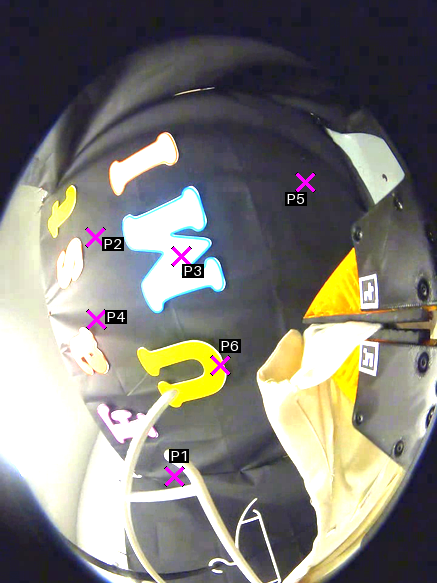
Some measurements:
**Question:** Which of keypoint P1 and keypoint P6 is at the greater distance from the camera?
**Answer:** keypoint P1

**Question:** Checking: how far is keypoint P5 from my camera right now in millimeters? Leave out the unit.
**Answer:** 531

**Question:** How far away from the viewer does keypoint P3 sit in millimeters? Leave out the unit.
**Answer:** 573

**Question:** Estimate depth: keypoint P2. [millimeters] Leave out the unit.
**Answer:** 559

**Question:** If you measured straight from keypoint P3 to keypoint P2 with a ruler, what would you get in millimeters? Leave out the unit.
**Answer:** 395

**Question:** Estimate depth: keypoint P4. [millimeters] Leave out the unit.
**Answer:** 607

